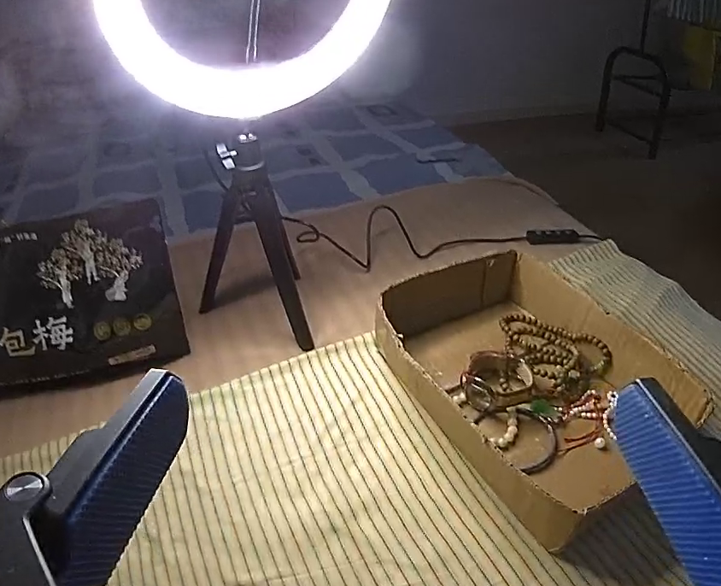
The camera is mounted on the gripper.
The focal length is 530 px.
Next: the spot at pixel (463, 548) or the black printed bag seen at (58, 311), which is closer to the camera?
the spot at pixel (463, 548)

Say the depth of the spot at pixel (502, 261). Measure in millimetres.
512 millimetres

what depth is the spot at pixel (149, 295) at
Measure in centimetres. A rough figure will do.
45 centimetres

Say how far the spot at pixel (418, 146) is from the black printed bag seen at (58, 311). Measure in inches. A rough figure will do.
28 inches

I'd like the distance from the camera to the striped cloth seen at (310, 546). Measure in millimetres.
332 millimetres

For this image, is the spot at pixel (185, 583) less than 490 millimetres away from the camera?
yep

